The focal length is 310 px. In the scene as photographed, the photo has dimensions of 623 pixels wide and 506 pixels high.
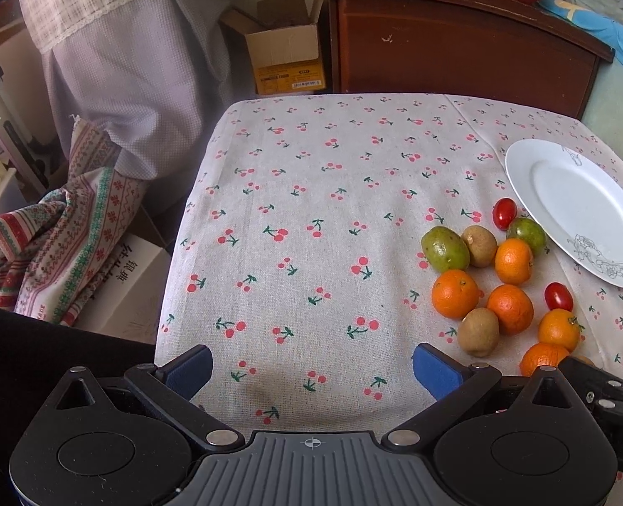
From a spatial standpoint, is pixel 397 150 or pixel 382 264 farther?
pixel 397 150

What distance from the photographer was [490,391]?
7.3 centimetres

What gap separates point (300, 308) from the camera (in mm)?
186

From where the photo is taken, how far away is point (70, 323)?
0.932ft

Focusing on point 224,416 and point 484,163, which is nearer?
point 224,416

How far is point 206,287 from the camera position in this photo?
197mm

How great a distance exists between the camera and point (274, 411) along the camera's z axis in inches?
5.75

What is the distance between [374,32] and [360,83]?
8.1 cm

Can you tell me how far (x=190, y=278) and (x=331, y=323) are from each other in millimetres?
100

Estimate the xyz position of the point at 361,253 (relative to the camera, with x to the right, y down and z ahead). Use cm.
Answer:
(3.4, 0.0, 20.9)

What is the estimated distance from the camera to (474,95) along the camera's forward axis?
37.7 cm

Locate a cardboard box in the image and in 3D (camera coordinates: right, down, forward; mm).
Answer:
(284, 56), at (-46, -341, 459)

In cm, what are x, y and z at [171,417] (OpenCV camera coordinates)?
(-3.5, 4.0, 6.3)

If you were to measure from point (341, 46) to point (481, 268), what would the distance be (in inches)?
13.44

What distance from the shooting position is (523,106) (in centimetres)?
37.2

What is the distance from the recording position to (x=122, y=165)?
0.395 metres

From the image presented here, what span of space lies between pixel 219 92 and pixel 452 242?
45.4cm

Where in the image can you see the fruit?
(455,293)

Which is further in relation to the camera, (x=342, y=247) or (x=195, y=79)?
(x=195, y=79)
